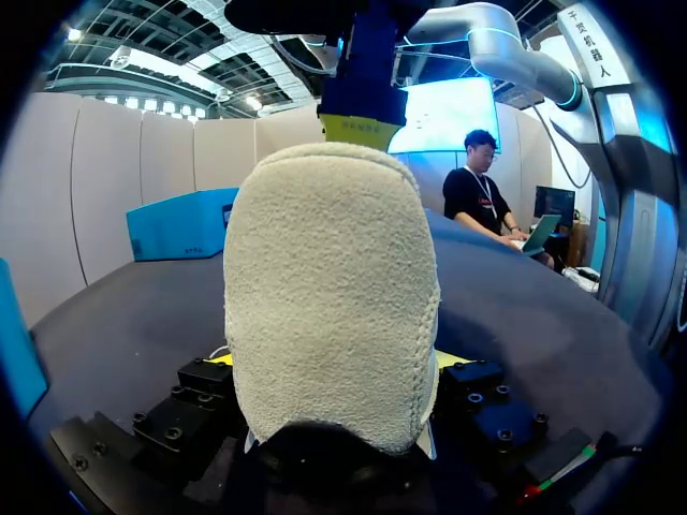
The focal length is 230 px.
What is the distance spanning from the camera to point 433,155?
6.064ft

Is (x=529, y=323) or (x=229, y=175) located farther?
(x=229, y=175)

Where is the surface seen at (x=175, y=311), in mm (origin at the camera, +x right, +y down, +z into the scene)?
(-196, 58, 212)

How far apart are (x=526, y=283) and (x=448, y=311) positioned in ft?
0.510

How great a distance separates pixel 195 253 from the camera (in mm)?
413

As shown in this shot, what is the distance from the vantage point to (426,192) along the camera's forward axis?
200.5 centimetres

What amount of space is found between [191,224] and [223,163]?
239.7 centimetres

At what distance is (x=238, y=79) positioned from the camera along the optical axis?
3610mm

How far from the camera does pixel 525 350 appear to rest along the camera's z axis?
129mm

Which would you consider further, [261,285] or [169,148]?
[169,148]

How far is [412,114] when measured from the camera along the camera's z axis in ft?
5.243

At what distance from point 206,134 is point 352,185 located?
2871mm

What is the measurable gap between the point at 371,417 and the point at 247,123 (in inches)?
121.70

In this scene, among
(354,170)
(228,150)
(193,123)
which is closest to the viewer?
(354,170)

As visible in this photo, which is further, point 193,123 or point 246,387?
point 193,123

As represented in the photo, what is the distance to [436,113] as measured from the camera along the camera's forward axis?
1.457 metres

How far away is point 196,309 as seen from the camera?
0.221 meters

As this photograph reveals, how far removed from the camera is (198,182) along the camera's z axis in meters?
2.077

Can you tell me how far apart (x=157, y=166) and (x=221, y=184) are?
2.874 feet

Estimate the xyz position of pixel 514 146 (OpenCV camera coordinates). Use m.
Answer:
(1.816, -1.219, 1.621)

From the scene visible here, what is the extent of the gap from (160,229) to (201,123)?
242.5 centimetres

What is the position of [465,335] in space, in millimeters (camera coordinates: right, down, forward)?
(104, 61, 164)

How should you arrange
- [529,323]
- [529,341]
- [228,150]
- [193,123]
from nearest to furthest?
[529,341], [529,323], [193,123], [228,150]
